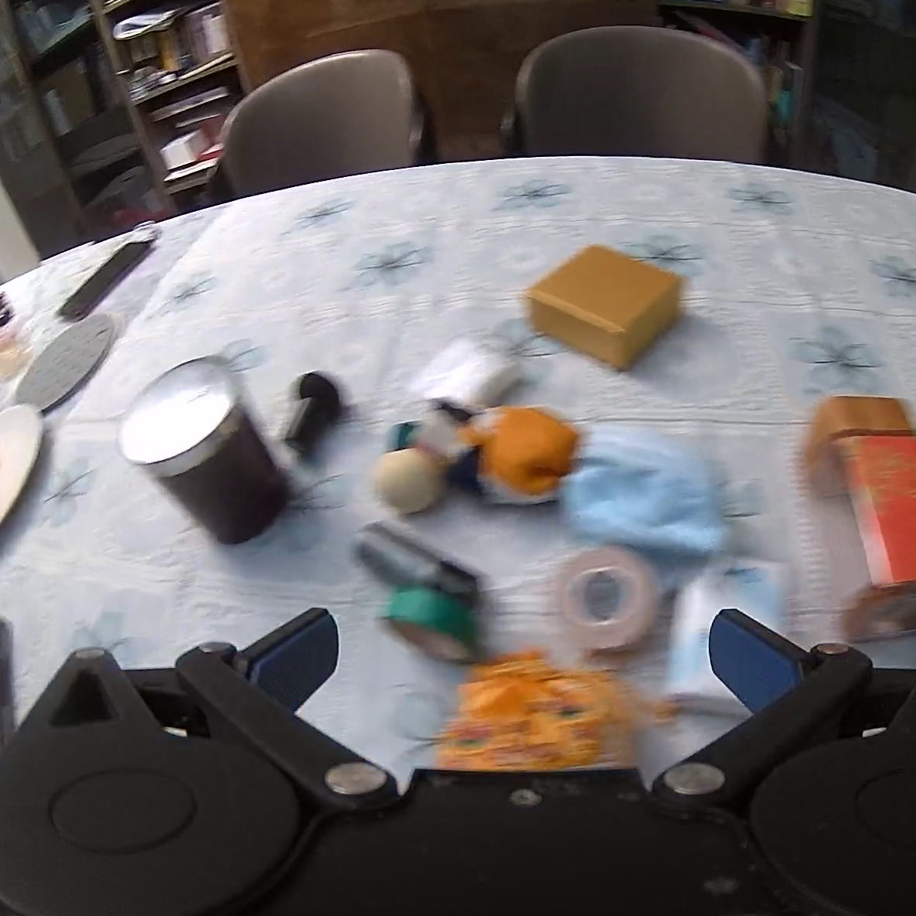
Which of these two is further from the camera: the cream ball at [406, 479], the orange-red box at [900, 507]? cream ball
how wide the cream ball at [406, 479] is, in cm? 4.3
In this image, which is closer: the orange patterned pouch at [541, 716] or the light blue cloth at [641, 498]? orange patterned pouch
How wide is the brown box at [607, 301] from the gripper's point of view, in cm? 10.0
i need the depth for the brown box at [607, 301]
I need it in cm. 39.4
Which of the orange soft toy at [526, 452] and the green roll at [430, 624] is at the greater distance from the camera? orange soft toy
